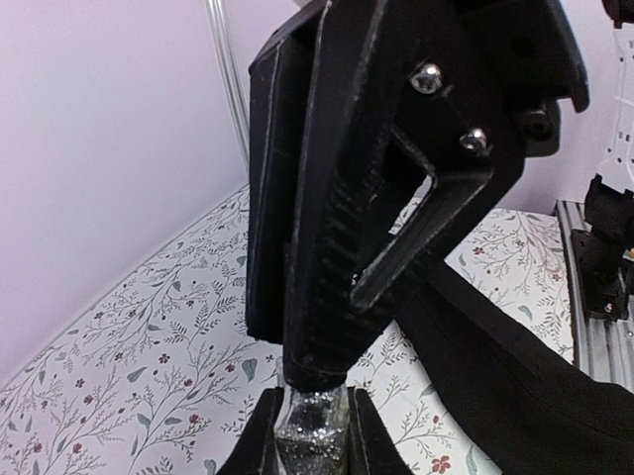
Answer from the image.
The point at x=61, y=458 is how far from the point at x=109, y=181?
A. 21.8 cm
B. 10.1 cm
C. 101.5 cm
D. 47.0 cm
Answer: D.
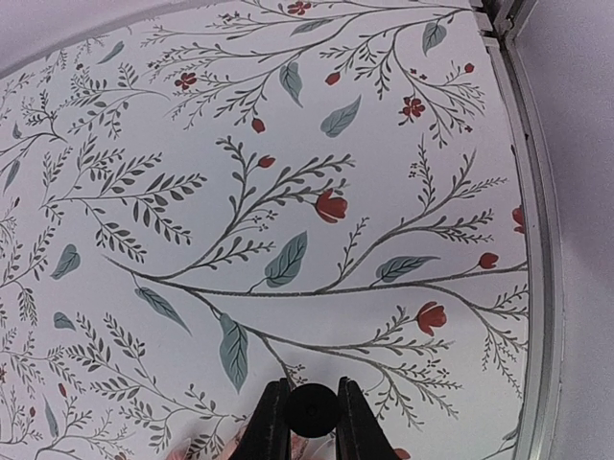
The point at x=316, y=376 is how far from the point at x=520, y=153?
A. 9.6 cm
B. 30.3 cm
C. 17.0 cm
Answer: C.
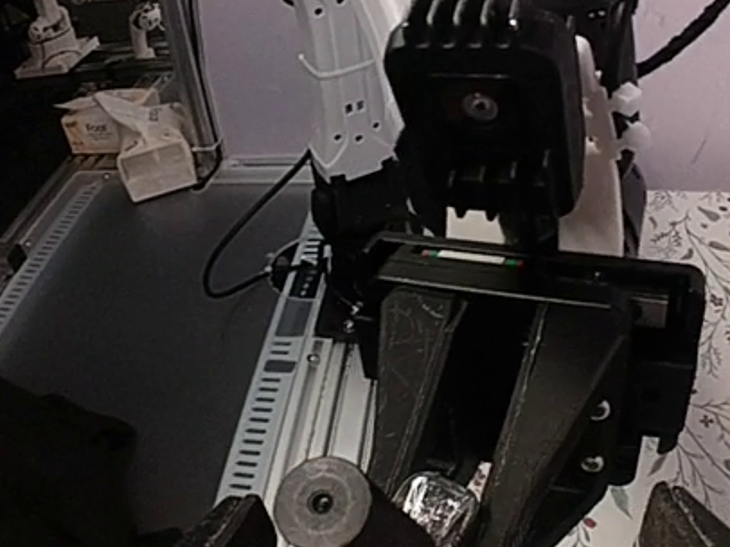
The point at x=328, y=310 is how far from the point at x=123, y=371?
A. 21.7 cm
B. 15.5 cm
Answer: A.
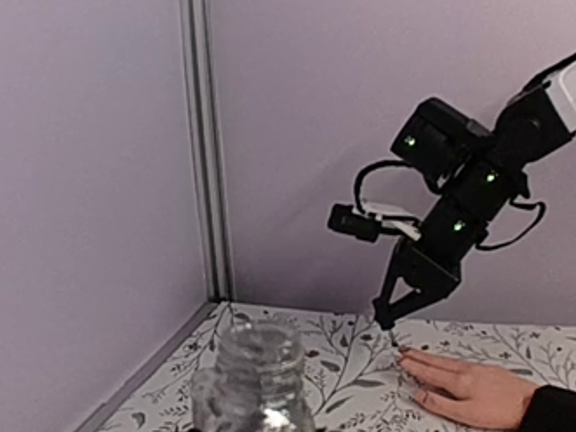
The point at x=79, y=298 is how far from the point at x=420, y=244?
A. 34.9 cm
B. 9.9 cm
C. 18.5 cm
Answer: A.
